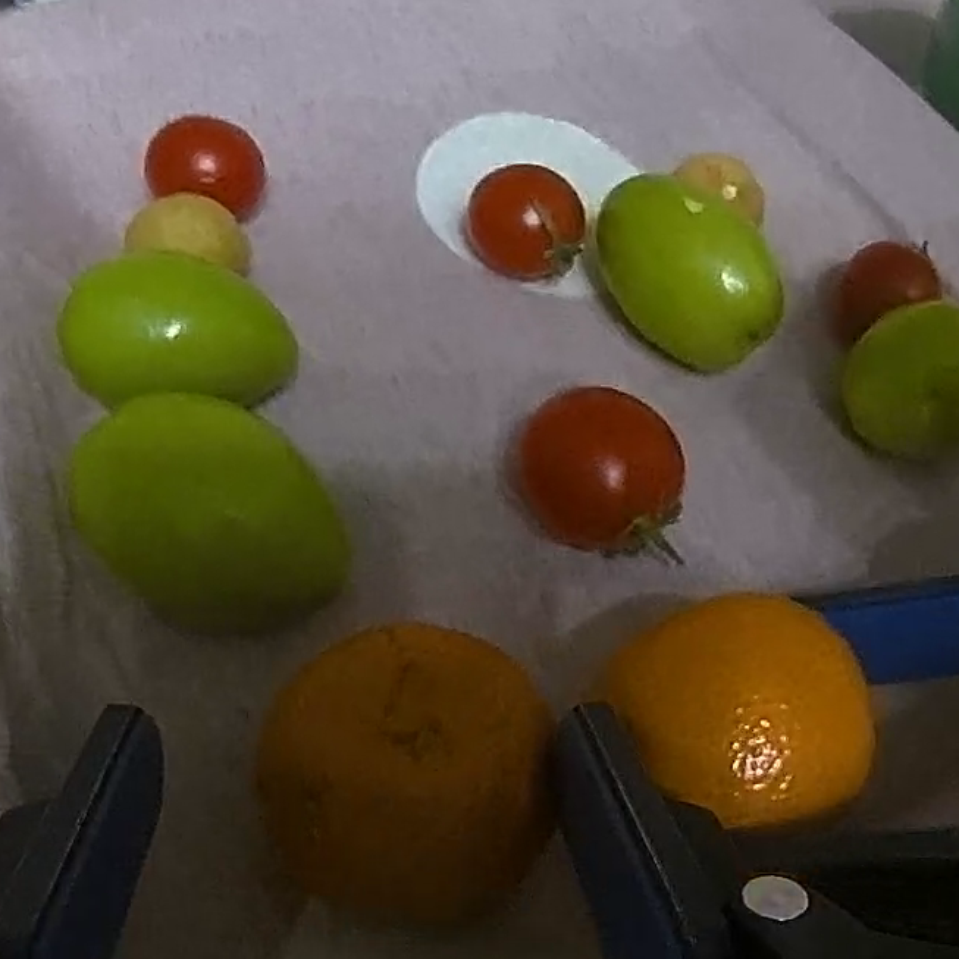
Operator: I need the width of the large dark tomato near (598, 463). Give it in mm.
Robot: 32 mm
Operator: Which is further into the scene, the large dark tomato near (598, 463) or the dark red tomato near (215, 159)?
1. the large dark tomato
2. the dark red tomato
Robot: 2. the dark red tomato
